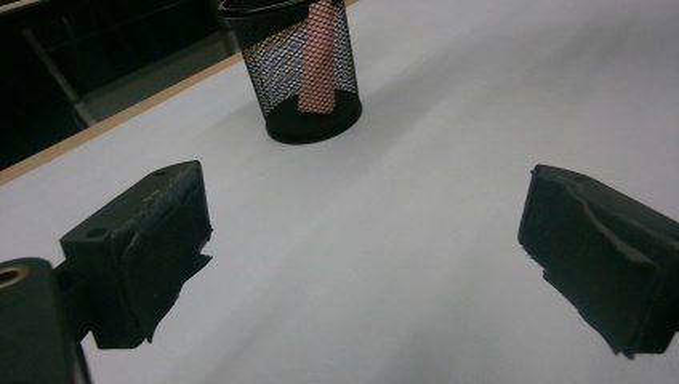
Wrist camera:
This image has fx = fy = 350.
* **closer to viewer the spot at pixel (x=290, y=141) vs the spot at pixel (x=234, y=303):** The spot at pixel (x=234, y=303).
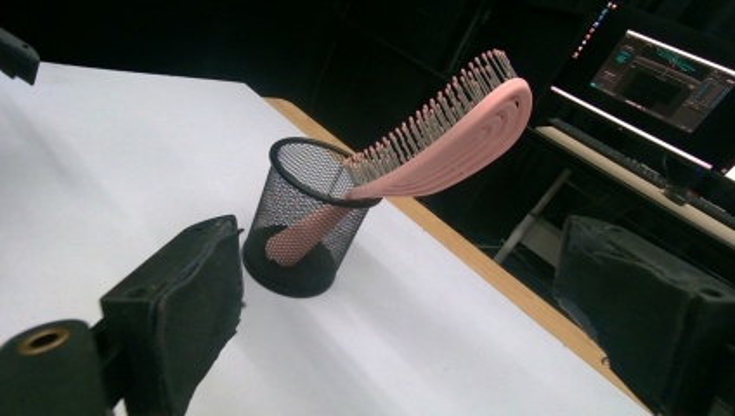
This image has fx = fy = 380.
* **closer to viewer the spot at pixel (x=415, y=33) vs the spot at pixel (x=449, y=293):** The spot at pixel (x=449, y=293).
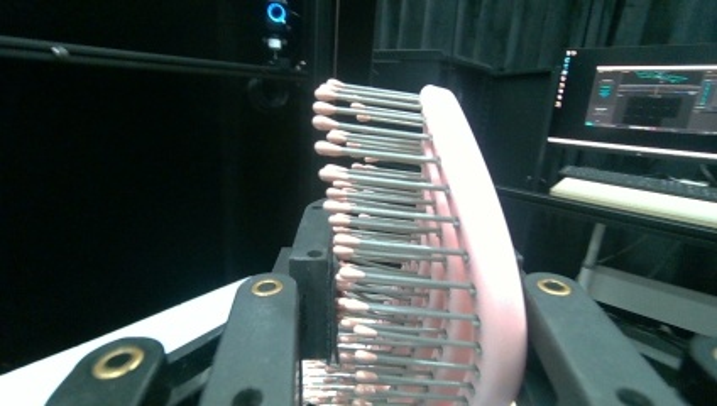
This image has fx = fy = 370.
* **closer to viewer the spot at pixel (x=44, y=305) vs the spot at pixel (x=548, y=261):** The spot at pixel (x=44, y=305).
